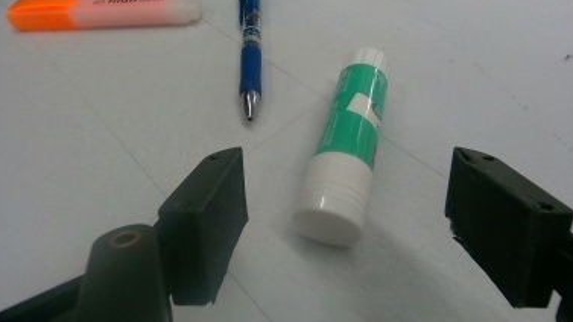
The glue stick at (336, 186) and the orange highlighter: which one is nearer to the camera? The glue stick, it seems.
How far should the jaws open to grab the glue stick at (336, 186)? I need it in cm. I'd put it at 2.2 centimetres.
